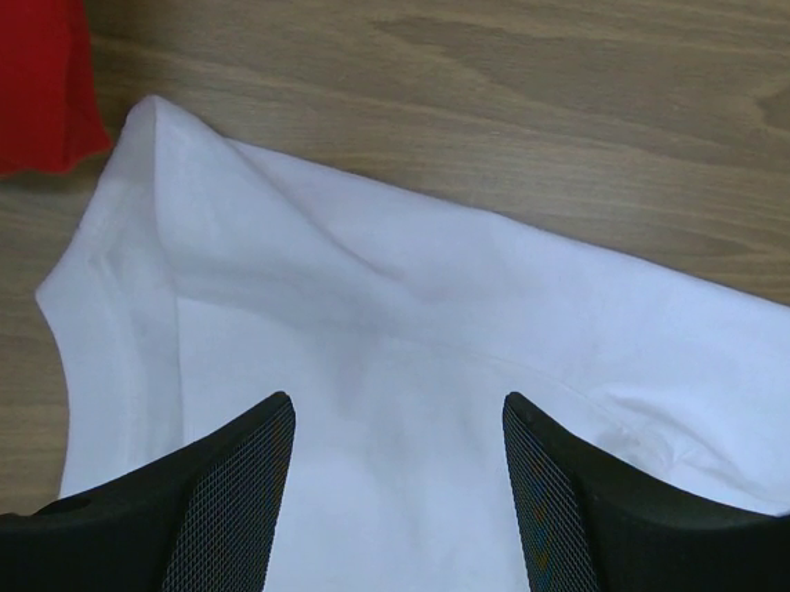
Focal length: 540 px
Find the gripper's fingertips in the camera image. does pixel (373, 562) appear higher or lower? Lower.
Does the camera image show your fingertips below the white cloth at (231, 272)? Yes.
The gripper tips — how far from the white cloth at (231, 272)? Approximately 11.7 cm.
